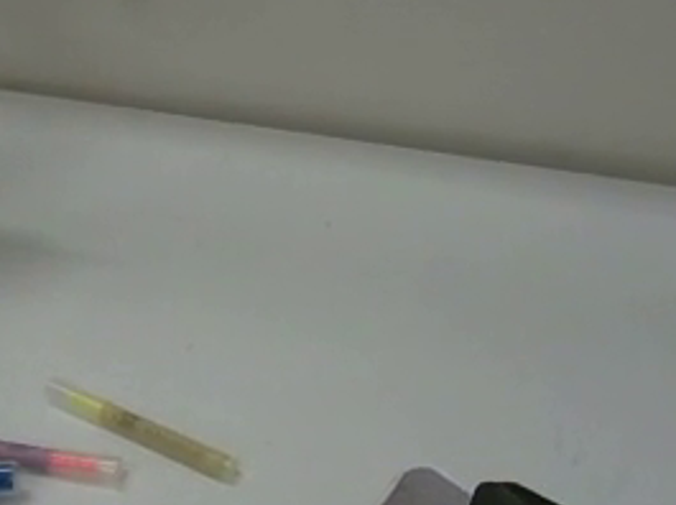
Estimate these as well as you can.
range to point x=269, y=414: 0.525 metres
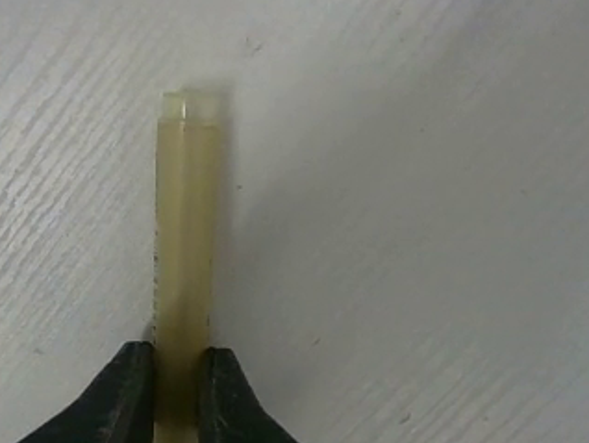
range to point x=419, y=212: 0.143 metres
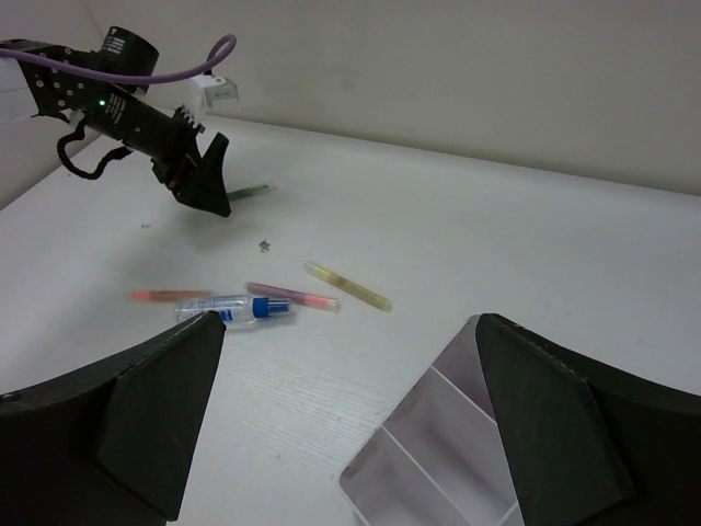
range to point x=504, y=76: 0.528 metres
